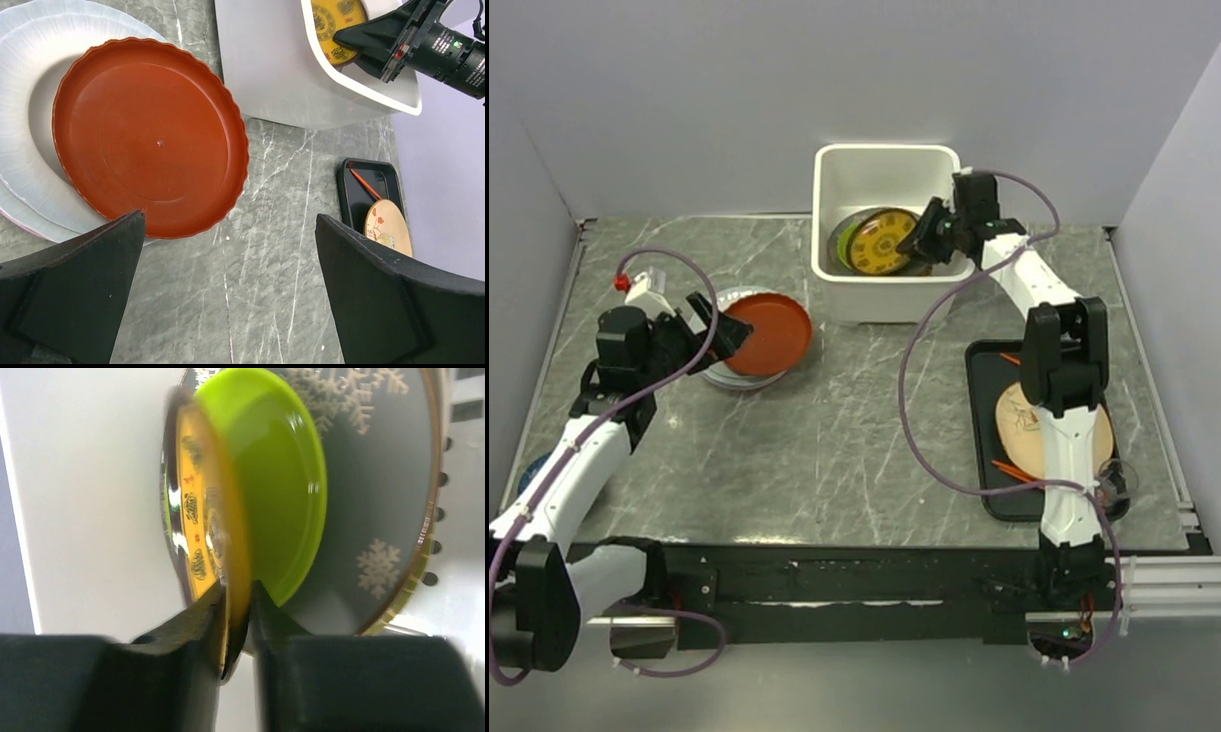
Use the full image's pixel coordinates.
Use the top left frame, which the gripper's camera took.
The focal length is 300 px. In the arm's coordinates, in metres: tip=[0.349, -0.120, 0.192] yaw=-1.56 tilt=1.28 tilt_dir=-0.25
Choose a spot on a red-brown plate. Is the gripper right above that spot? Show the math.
Red-brown plate: at (148, 137)
Where the gripper would land: (113, 243)
Offset right in the picture ≈ -0.001 m
Offset up in the picture ≈ 0.088 m
Picture right, in the arm's axes = (cos(yaw), sin(yaw)) = (cos(-1.56), sin(-1.56)) = (0.011, -1.000)
Picture up, in the arm's axes = (-sin(yaw), cos(yaw)) = (1.000, 0.011)
Move = offset right × picture right + offset up × picture up = -0.001 × (0.011, -1.000) + 0.088 × (1.000, 0.011) = (0.088, 0.002) m
Target = tip + move = (0.349, -0.120) + (0.088, 0.002) = (0.437, -0.118) m
Distance to move = √(0.088² + 0.002²) = 0.088 m
Lined up (within 0.02 m)? 0.088 ≥ 0.02, so no
